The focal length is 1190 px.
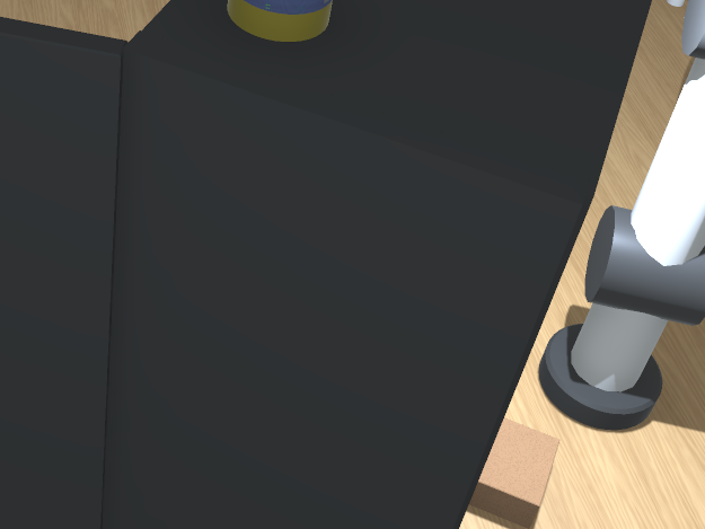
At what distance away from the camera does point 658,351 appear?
1390 millimetres

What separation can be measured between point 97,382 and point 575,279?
0.89 m

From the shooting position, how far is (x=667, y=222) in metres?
1.13

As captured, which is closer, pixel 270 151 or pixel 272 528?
pixel 270 151

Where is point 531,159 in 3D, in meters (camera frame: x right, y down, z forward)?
(0.078, -0.046, 0.520)

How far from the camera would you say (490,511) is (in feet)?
3.87

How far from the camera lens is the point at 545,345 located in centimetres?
136.5

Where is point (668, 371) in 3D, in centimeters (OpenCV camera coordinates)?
(36.0, 12.2, 136.9)

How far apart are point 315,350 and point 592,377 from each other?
0.72 meters

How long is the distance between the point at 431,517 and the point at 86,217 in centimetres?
25.3

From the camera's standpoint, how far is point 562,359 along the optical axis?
4.280 ft

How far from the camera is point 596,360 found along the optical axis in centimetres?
126.3

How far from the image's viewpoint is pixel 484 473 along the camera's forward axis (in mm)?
1166

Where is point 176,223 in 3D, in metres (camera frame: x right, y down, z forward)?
(-0.087, -0.020, 0.586)

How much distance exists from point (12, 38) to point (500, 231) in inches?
9.16

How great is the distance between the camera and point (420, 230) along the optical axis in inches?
21.21

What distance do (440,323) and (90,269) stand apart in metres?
0.19

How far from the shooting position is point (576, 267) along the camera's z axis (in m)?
1.47

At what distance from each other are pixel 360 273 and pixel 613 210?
0.68 metres
